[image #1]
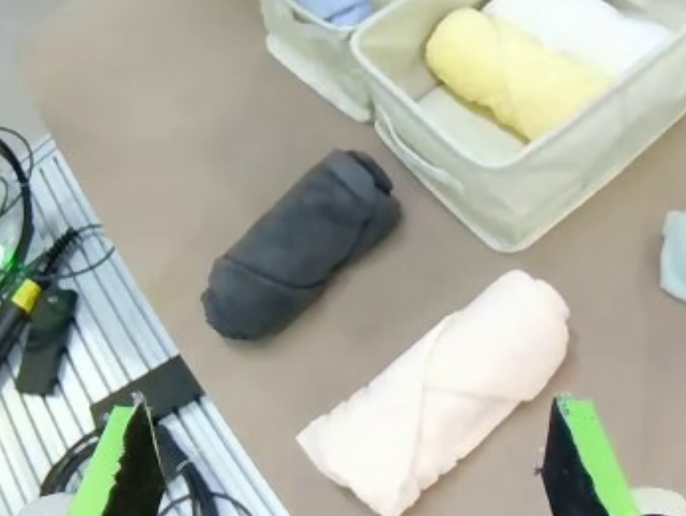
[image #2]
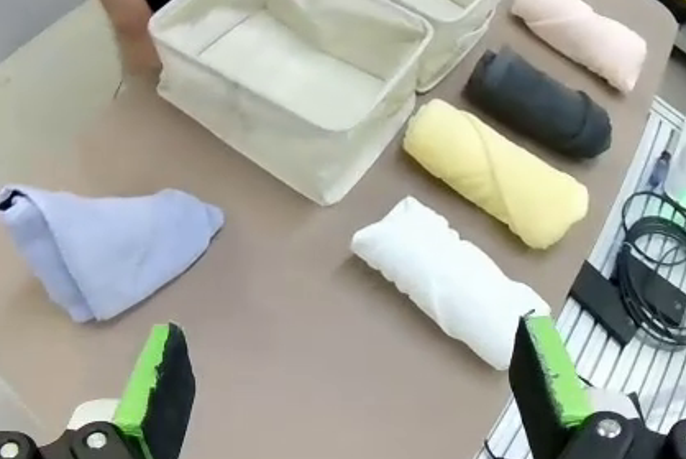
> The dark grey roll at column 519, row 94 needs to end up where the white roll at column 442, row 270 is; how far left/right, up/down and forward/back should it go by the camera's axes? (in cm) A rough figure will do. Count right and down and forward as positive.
[-13, 20, -15]
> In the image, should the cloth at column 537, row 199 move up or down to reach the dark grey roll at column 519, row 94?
up
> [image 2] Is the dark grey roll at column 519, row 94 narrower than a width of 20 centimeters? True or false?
true
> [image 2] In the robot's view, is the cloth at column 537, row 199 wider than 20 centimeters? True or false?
false
